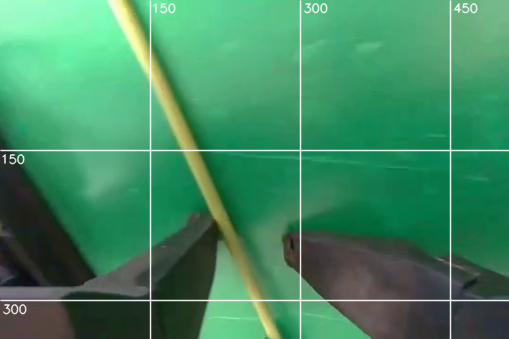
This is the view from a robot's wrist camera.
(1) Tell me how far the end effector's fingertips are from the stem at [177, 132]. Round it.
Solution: It measures 0.05 meters.
